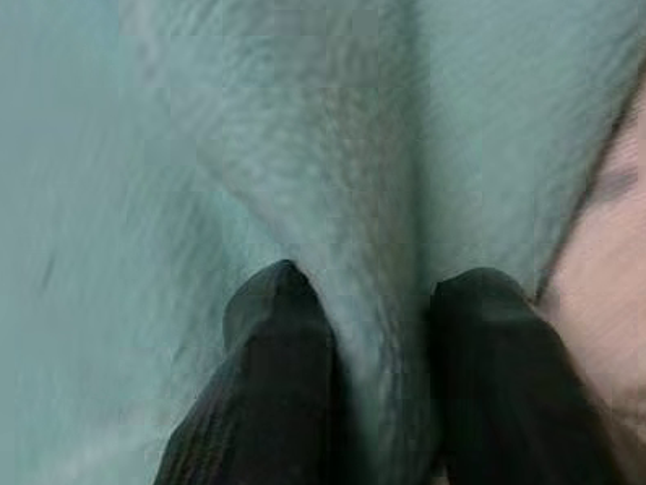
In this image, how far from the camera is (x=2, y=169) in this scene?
121mm

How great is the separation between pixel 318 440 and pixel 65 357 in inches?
2.23

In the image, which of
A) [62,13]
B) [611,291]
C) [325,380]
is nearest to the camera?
[325,380]

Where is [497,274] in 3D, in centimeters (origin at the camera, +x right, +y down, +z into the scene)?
(2.2, 0.4, 8.3)

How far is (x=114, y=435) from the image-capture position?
95 mm

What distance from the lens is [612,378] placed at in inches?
3.39

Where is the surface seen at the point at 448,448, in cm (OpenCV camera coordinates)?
(1.5, 2.4, 7.7)

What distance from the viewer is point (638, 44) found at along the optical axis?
98mm

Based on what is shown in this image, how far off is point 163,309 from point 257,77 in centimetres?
3.6

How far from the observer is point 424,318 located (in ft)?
0.273

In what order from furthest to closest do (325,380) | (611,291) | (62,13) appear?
(62,13), (611,291), (325,380)

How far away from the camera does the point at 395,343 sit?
77 millimetres

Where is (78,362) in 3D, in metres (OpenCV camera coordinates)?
(-0.038, 0.019, 0.101)

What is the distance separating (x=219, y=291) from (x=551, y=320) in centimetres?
4.7

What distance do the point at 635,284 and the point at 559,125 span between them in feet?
0.083

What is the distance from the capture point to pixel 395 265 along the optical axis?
8.4cm

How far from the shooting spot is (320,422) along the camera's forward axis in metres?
0.064

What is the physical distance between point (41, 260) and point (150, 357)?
1.16 inches

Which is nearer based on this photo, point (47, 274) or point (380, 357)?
point (380, 357)

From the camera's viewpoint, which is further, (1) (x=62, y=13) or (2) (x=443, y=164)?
(1) (x=62, y=13)

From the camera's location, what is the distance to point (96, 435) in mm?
96

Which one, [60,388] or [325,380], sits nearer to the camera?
[325,380]

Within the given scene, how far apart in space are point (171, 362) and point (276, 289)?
0.027 meters
